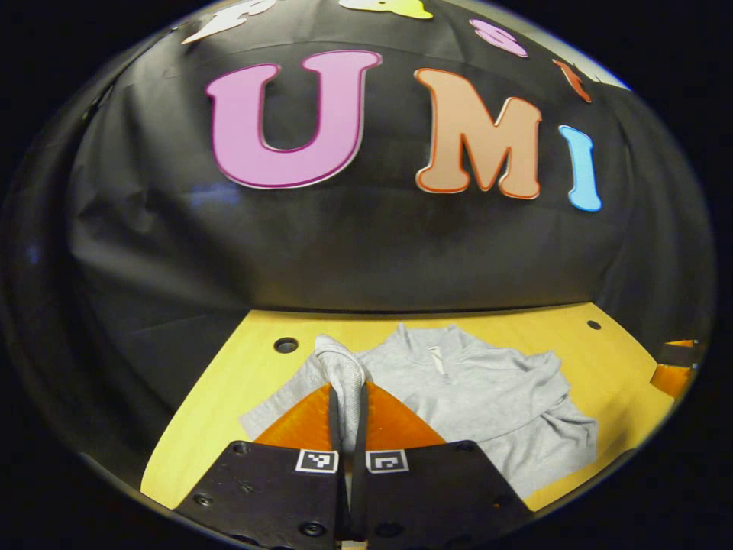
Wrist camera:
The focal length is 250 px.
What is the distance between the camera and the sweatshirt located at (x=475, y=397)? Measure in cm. Approximately 30.7 centimetres.
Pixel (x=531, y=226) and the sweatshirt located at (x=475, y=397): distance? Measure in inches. They're about 17.4 inches apart.
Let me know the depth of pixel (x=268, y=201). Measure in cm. Roughly 39.9 centimetres.
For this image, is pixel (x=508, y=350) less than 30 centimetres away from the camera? no
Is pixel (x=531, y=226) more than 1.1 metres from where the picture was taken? no
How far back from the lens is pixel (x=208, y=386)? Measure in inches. 13.0 inches or so.
